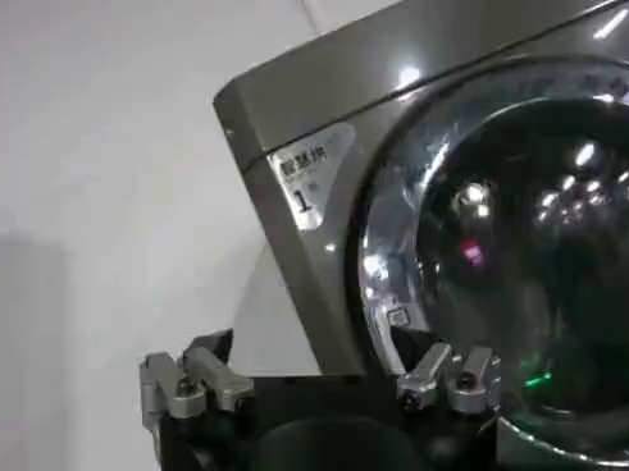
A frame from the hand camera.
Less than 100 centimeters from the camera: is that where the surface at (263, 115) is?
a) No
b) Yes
b
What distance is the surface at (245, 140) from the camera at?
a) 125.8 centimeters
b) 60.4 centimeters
b
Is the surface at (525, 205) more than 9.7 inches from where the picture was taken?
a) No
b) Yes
b
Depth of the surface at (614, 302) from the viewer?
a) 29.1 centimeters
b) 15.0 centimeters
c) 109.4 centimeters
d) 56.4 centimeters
d
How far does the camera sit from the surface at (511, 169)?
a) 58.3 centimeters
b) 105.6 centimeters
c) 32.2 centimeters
a
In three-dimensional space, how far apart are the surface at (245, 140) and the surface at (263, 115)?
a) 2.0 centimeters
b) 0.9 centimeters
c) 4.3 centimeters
c
